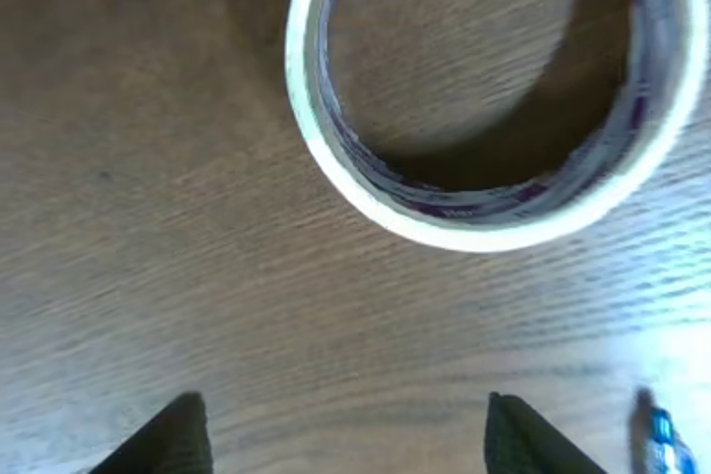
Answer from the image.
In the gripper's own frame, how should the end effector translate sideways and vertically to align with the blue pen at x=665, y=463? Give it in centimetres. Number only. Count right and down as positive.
[10.0, 8.2]
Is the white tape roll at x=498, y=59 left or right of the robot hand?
right
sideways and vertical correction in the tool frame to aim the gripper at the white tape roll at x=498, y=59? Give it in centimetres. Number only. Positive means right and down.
[3.7, -4.1]
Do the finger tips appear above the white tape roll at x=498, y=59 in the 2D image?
no
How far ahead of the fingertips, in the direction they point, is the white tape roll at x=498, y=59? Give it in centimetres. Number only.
8.2
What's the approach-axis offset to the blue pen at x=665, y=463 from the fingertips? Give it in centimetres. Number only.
6.6
